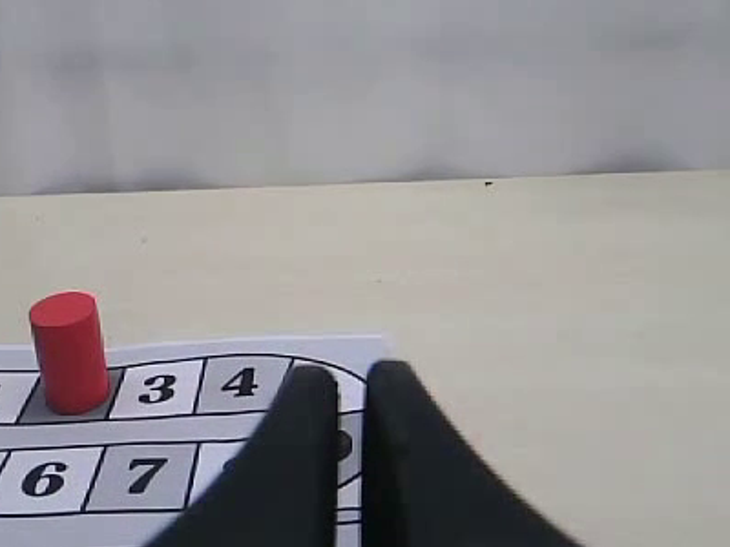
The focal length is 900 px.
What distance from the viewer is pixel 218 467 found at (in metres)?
0.435

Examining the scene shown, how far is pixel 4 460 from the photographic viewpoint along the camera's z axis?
441mm

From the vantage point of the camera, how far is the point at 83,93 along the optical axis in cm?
69.0

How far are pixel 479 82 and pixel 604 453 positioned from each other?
348 mm

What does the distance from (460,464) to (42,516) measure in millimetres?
365

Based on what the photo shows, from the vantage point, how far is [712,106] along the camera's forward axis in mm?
721

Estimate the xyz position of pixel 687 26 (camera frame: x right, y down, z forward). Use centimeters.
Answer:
(24.2, -18.7, 68.6)

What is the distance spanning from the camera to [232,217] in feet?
2.228

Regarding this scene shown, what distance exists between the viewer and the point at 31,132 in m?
0.704

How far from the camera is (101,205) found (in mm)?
702

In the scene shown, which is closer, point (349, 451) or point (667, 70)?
point (349, 451)

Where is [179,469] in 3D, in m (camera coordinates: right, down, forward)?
(-0.089, 0.094, 0.434)

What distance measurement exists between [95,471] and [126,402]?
0.053 meters

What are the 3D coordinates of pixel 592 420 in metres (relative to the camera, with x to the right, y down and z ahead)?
(0.114, 0.074, 0.467)

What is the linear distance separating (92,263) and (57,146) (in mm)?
147

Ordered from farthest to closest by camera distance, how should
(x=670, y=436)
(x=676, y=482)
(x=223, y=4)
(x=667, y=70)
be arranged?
1. (x=667, y=70)
2. (x=223, y=4)
3. (x=670, y=436)
4. (x=676, y=482)

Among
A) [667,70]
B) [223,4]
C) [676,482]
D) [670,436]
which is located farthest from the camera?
[667,70]

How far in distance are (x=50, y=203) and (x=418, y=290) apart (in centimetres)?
32.0

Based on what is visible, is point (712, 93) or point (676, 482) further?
point (712, 93)

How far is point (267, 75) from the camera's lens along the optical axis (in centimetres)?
69.0

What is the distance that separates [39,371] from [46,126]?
27.1 centimetres

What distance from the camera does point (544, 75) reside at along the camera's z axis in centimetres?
70.0
